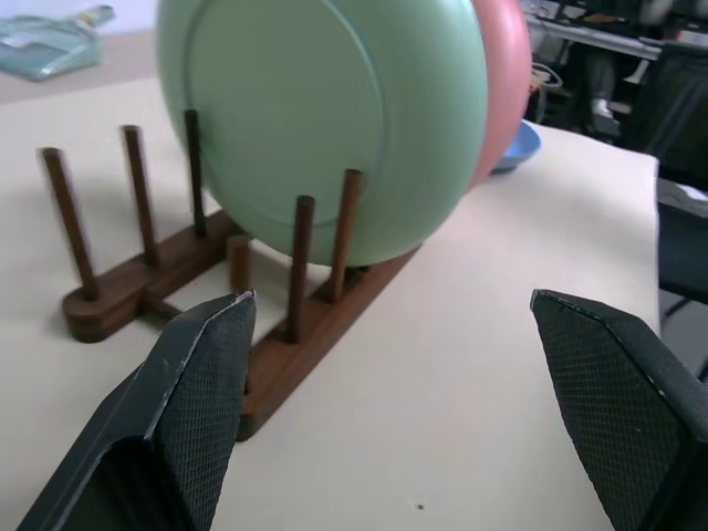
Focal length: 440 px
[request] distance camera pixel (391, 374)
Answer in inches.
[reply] 9 in.
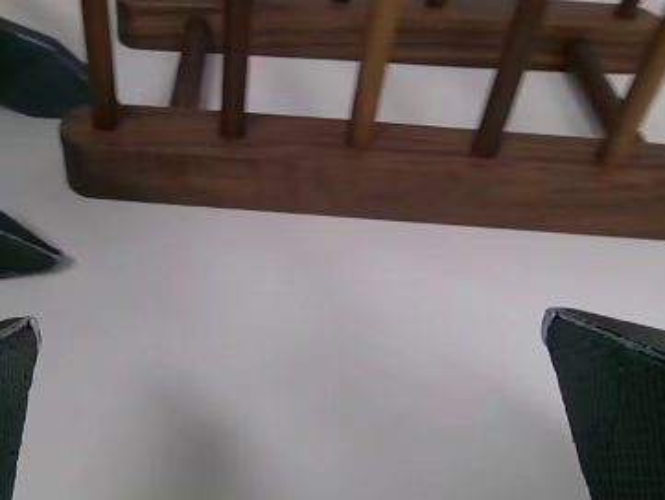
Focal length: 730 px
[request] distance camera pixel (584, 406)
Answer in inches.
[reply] 4 in.
